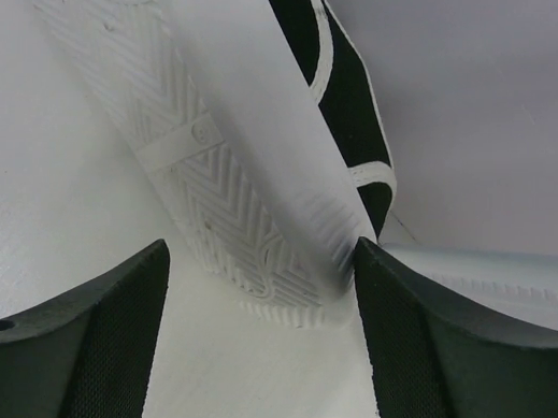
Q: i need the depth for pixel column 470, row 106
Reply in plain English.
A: Along the camera's viewing axis, pixel column 470, row 106 is 171 millimetres out.
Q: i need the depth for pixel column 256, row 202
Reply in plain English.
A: Along the camera's viewing axis, pixel column 256, row 202 is 143 millimetres out.
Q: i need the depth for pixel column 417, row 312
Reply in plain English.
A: Along the camera's viewing axis, pixel column 417, row 312 is 87 millimetres out.
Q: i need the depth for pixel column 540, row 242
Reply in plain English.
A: Along the camera's viewing axis, pixel column 540, row 242 is 207 millimetres out.
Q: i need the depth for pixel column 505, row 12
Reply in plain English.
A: Along the camera's viewing axis, pixel column 505, row 12 is 135 millimetres out.
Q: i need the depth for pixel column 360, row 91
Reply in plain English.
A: Along the camera's viewing axis, pixel column 360, row 91 is 170 millimetres out.
